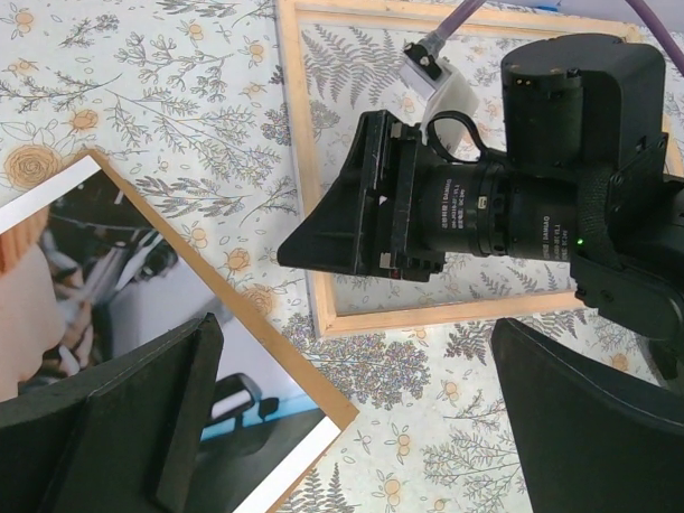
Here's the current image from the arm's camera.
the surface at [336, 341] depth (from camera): 40.1 centimetres
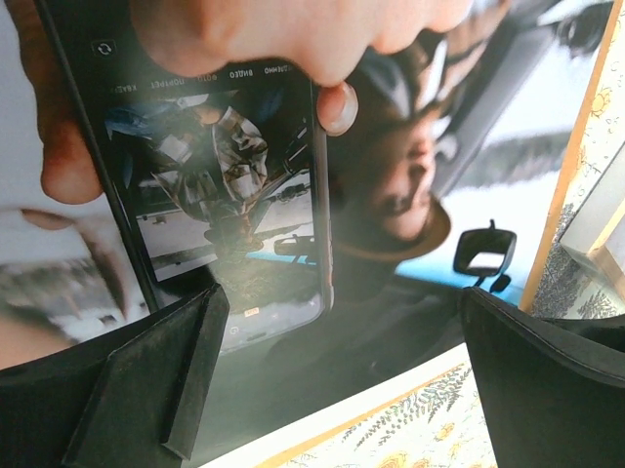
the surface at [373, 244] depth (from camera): 18.1 centimetres
